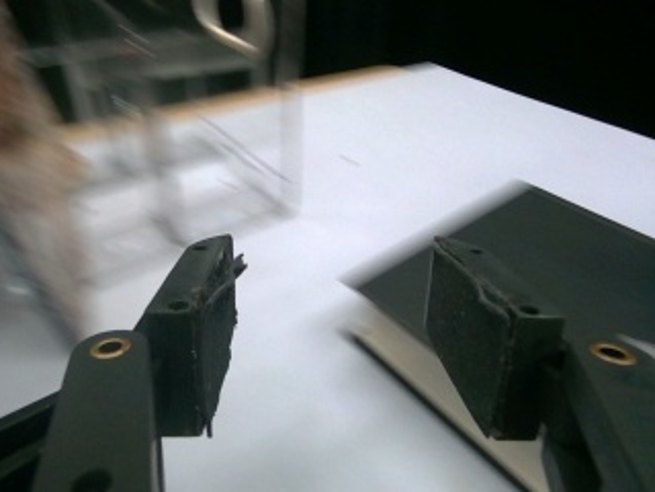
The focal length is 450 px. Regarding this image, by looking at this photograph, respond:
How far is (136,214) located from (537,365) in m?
0.27

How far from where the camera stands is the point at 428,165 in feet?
1.20

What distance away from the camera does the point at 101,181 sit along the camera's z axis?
12.52 inches

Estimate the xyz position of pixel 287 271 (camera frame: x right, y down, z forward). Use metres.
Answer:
(-0.024, 0.015, 0.255)

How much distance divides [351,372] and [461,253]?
12.5 cm

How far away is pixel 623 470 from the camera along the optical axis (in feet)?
0.17

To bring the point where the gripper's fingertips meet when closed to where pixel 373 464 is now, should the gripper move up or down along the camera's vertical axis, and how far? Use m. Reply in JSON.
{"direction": "down", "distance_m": 0.076}

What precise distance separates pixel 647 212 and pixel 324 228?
226 millimetres

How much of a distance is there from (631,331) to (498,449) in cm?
7.1

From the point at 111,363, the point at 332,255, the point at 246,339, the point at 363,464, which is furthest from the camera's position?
the point at 332,255

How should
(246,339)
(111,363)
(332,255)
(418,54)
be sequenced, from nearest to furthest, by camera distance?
(111,363) → (246,339) → (332,255) → (418,54)

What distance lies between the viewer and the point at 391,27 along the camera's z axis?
1.38 metres

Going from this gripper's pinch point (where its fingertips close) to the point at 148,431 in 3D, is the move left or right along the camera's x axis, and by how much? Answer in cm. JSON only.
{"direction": "left", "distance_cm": 2.0}

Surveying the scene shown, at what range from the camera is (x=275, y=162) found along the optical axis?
0.36 metres

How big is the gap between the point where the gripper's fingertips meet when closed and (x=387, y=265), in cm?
9.7

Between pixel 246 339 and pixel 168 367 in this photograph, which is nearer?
pixel 168 367

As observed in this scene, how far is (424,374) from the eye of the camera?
196mm

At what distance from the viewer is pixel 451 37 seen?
139.8 cm

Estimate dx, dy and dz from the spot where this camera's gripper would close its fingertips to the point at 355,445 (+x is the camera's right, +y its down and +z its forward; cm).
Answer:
(1.1, 7.1, 6.3)

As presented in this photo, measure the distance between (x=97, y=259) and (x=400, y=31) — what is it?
1371mm

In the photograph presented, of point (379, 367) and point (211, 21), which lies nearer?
point (379, 367)

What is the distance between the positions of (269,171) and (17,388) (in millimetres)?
222

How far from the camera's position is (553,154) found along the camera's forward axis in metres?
0.39

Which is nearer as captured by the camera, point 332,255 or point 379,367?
point 379,367

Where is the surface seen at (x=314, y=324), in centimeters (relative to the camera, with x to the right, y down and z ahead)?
(-0.7, 4.0, 22.5)

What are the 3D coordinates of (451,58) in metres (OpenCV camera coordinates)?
(0.386, -0.590, 1.434)

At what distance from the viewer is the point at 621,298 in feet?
0.65
